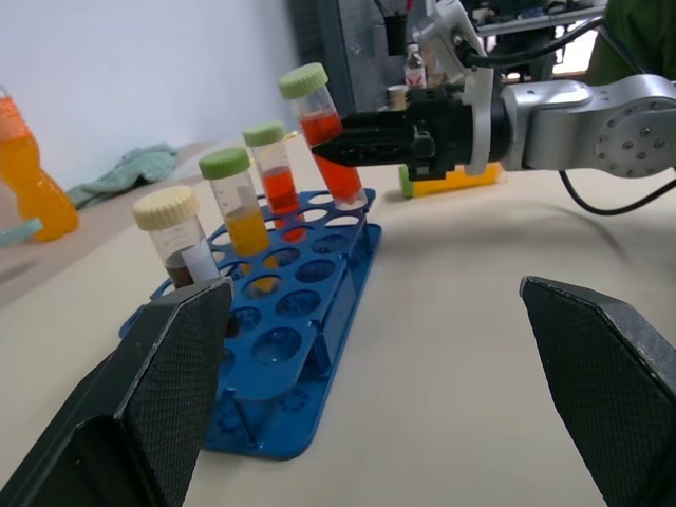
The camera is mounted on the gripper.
- Could you check which is nearer to the camera, the point at column 293, row 469 or the point at column 338, row 136?
- The point at column 293, row 469
- depth check: the point at column 16, row 151 beyond the green-capped red tube at column 278, row 170? Return a boolean.
- True
- Can you tell how far the point at column 501, row 150 is from the camera, in cm? No need to be exact. Write numbers in words.
- Thirty-one centimetres
- Would the point at column 228, row 192 be more than 12 centimetres from the camera in this shot? Return a boolean.
- True
- How far away from the viewer does the point at column 183, row 205 sit, in cm? No need to be exact. Write numbers in words.
- Twenty-two centimetres
- Report the depth value at the point at column 404, row 296. (in cm) No need to be exact. Write numbers in words.
- Thirty centimetres
- Checking: how far is the point at column 293, row 469 from the point at column 16, row 151, in cm? No need to be exact. Write numbers in words.
- Fifty-five centimetres
- Give the 3D distance separating the point at column 404, row 296 and the green-capped red tube at column 278, row 170. (in cm) No need to be exact. Write numbers in words.
- Fifteen centimetres
